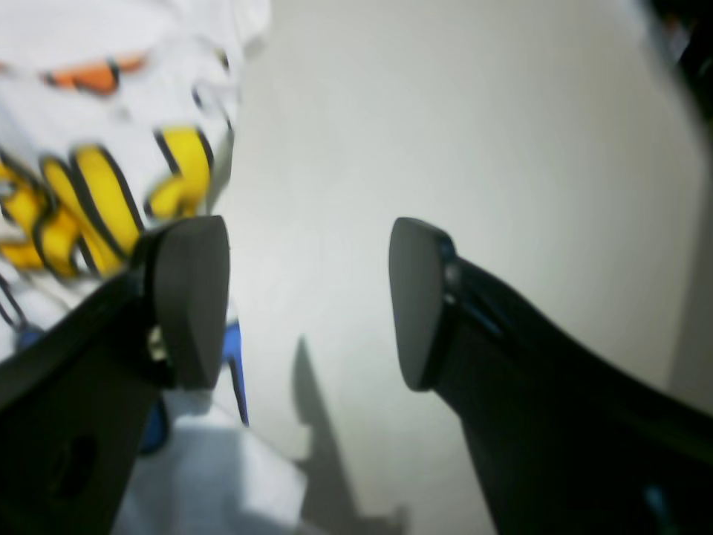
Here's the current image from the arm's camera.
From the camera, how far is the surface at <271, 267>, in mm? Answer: About 243 mm.
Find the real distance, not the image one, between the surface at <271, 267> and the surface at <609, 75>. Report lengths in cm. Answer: Best guess: 36.7 cm.
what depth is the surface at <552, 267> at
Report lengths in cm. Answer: Somewhere near 31.2 cm.
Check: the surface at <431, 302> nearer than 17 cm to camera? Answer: Yep.
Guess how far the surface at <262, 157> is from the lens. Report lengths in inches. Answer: 10.2 in from the camera.
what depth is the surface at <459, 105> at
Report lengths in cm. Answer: 32.2 cm from the camera.
